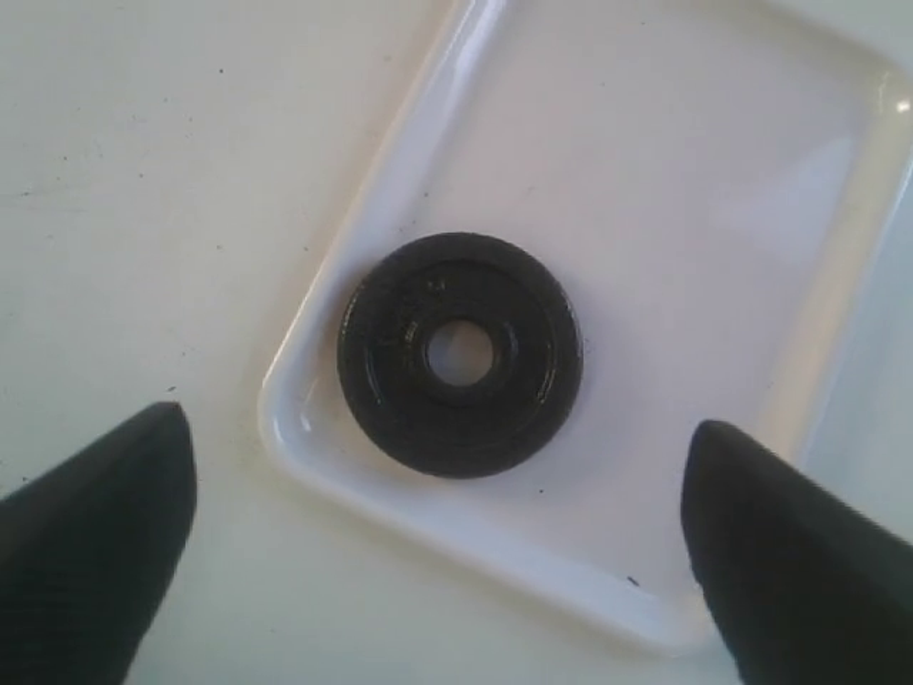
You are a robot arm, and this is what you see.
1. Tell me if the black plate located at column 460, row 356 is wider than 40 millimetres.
Yes
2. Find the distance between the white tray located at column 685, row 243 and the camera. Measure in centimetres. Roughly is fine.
I'd say 29 centimetres.
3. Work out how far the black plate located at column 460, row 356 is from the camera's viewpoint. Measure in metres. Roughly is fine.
Roughly 0.27 metres from the viewpoint.
